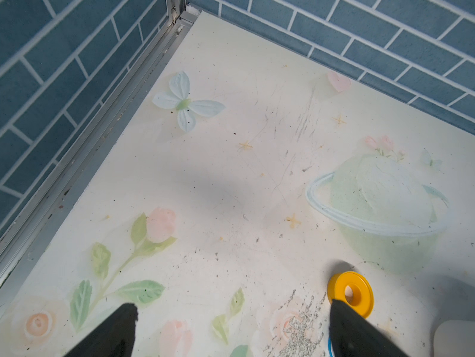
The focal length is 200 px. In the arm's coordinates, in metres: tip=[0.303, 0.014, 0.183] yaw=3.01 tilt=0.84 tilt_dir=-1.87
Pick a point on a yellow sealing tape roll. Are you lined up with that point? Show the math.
Yellow sealing tape roll: at (351, 279)
Spot straight below the gripper: (206, 283)
Error right in the picture ~ 0.198 m
Error up in the picture ~ 0.003 m
Picture right, in the arm's axes = (cos(yaw), sin(yaw)) = (cos(3.01), sin(3.01)) = (-0.991, 0.131)
Picture up, in the arm's axes = (-sin(yaw), cos(yaw)) = (-0.131, -0.991)
Move = error right * picture right + error up * picture up = 0.198 * (-0.991, 0.131) + 0.003 * (-0.131, -0.991) = (-0.197, 0.023) m
New position = tip + move = (0.303, 0.014) + (-0.197, 0.023) = (0.106, 0.037) m
Length of the move = sqrt((-0.197)**2 + 0.023**2) = 0.198 m
Lined up (within 0.02 m)? 0.198 >= 0.02, so no
